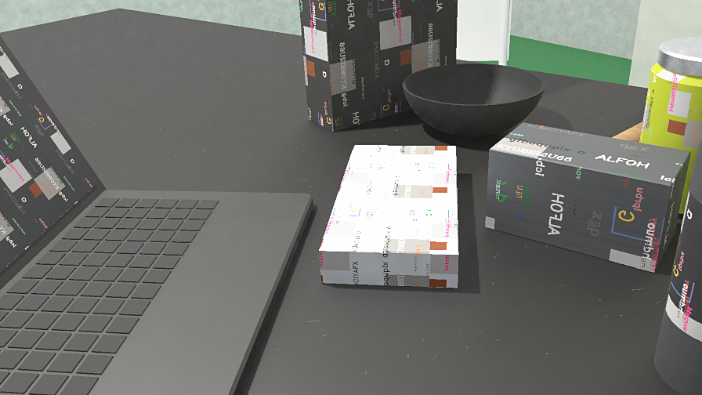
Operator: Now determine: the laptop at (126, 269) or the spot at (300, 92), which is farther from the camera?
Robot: The spot at (300, 92).
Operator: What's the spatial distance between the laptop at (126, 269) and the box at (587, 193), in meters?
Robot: 0.348 m.
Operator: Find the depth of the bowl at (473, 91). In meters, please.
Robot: 0.797 m.
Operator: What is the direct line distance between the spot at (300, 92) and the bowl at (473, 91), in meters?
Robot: 0.244 m.
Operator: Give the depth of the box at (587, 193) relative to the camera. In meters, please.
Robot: 0.479 m.
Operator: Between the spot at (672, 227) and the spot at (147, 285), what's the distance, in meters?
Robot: 0.397 m.
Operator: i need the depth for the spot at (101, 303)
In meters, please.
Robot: 0.451 m.
